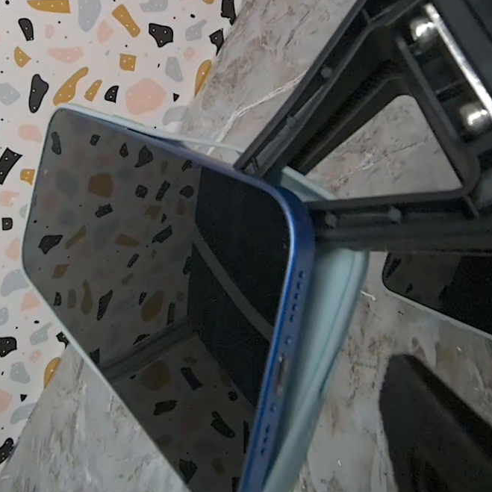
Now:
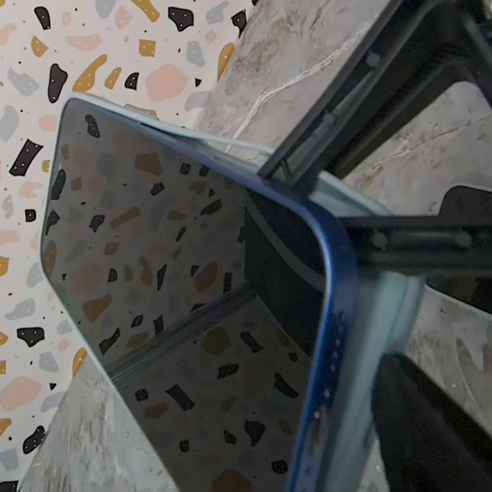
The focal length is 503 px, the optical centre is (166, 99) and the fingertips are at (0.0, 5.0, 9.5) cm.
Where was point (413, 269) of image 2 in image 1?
[358, 242]
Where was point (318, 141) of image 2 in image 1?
[281, 141]
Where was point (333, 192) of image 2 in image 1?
[295, 183]
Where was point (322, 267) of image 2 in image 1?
[285, 240]
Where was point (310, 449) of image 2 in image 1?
[274, 389]
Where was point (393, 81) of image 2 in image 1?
[342, 91]
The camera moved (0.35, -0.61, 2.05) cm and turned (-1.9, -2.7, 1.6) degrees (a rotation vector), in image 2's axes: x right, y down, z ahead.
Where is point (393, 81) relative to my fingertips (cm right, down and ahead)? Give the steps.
Match in image 1: (342, 91)
Lens distortion: small
Corrected for the turn = (342, 91) rotated by (1.9, 2.7, -1.6) degrees = (369, 69)
Parallax in x = 369 − 393 = -24 px
Pixels from centre = 369 − 166 = 203 px
Depth = (focal length × move right − pixels from centre × move ahead) / parallax = (503 × 0.35 − 203 × 2.05) / (-24) = (176.05 − 416.15) / (-24) = -240.1 / (-24) = 10.0 cm
Right of the camera = (x − centre x) × depth / focal length = (393 − 166) × 10.0 / 503 = 4.5 cm
Down from the camera = (y − centre y) × depth / focal length = (81 − 99) × 10.0 / 503 = -0.4 cm
Offset = (right, down, depth) − fingertips = (4.5, -0.4, 10.0) − (0.0, 5.0, 9.5) = (4.5, -5.4, 0.5) cm
Would the fingertips close on that exact spot? no
